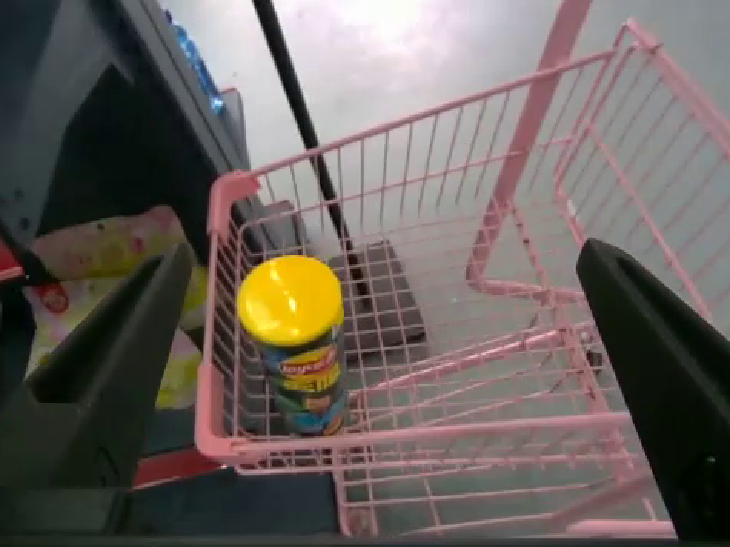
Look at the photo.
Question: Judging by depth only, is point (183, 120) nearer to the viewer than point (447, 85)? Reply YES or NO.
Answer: YES

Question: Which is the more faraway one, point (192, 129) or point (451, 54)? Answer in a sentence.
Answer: Of point (192, 129) and point (451, 54), the one farther from the camera is point (451, 54).

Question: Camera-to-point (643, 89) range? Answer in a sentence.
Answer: Point (643, 89) is at a depth of 60.1 in.

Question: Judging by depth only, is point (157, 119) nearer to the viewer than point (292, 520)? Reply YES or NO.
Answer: YES

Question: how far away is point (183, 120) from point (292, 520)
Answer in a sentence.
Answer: Measured in 3D, the distance from point (292, 520) to point (183, 120) is 28.6 in.

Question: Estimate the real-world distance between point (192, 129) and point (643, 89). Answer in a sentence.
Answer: The distance separating point (192, 129) and point (643, 89) is roughly 56.6 in.

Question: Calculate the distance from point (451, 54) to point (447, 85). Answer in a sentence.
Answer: From point (451, 54) to point (447, 85) it is 6.6 in.

